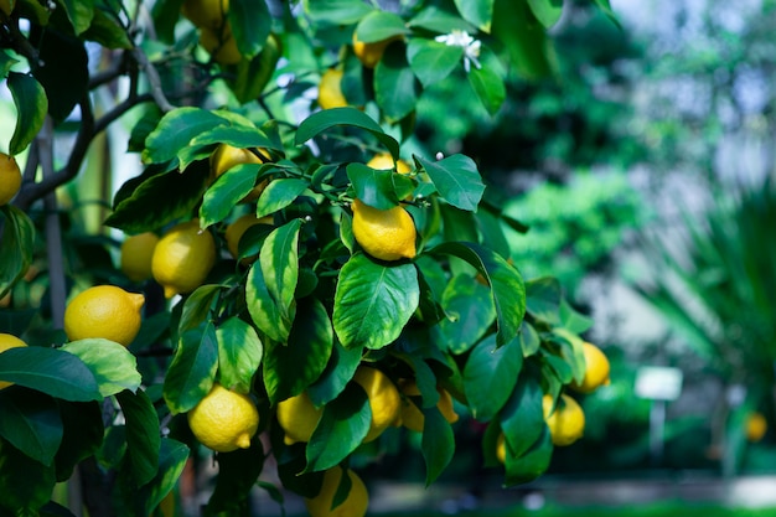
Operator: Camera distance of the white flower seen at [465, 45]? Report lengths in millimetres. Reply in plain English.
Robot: The white flower seen at [465, 45] sits 1781 millimetres from the camera.
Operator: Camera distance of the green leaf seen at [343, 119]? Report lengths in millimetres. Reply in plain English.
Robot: The green leaf seen at [343, 119] sits 1447 millimetres from the camera.
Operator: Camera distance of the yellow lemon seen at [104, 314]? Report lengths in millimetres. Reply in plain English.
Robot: The yellow lemon seen at [104, 314] sits 1533 millimetres from the camera.
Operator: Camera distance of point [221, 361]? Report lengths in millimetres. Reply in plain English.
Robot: Point [221, 361] sits 1468 millimetres from the camera.
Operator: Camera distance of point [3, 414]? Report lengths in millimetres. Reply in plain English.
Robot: Point [3, 414] sits 1375 millimetres from the camera.
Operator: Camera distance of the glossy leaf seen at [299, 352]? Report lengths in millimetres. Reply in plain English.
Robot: The glossy leaf seen at [299, 352] sits 1451 millimetres from the camera.
